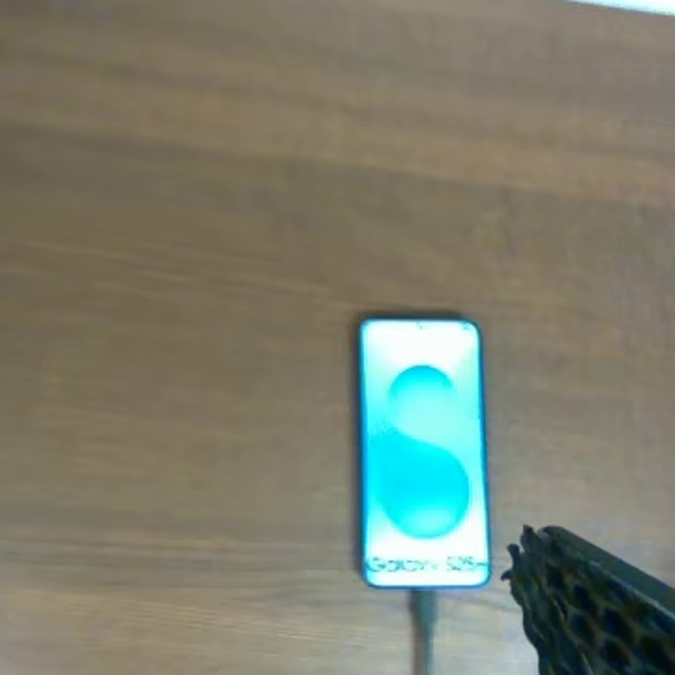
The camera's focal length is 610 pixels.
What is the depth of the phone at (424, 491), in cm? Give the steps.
Actual size ≈ 16.0 cm
Endpoints: (421, 316), (426, 586)
Size in pixels = √((426 − 421)² + (586 − 316)²) = 270 px
Distance from the camera = focal length × actual size / size in pixels = 610 × 16.0 / 270 = 36.1 cm
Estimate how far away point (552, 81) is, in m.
0.418
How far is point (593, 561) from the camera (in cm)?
8.3
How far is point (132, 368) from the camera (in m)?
0.372
